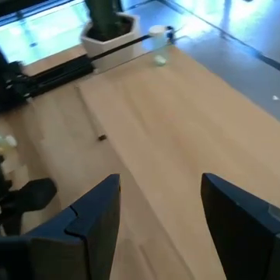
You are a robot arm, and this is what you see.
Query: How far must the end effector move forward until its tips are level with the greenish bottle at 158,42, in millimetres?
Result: 336
